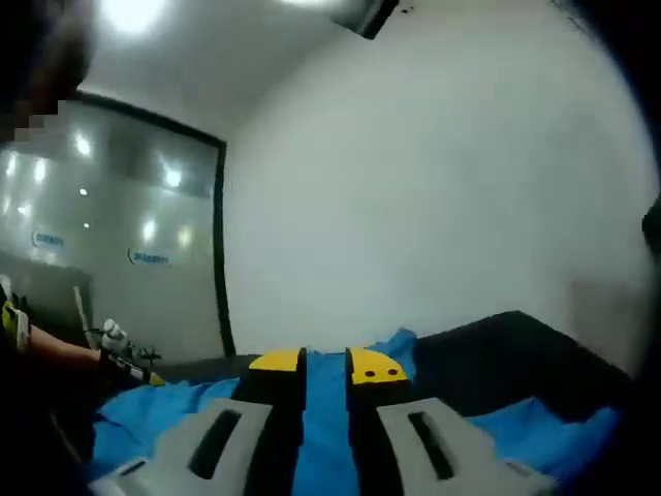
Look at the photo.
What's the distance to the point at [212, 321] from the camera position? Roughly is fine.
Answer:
Roughly 1034 mm
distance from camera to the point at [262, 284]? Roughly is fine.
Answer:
Roughly 953 mm
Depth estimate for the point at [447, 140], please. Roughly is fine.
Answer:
Roughly 564 mm
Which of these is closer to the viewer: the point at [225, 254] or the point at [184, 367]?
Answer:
The point at [184, 367]
